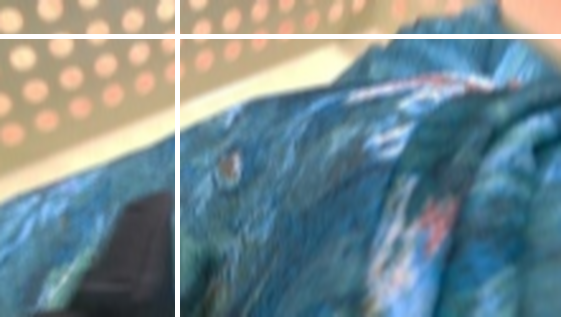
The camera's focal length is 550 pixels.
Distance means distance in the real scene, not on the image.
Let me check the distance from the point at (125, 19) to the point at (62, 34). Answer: 2.6 cm
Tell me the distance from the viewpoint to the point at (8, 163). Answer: 22.1 cm
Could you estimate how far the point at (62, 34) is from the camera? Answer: 20.2 cm
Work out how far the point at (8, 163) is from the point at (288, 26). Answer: 14.2 cm
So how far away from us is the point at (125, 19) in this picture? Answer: 21.5 cm
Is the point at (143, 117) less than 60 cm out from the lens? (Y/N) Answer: Y
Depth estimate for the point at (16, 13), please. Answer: 18.8 cm
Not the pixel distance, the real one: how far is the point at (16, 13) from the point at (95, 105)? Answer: 5.3 cm
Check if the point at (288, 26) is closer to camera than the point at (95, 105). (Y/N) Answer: N
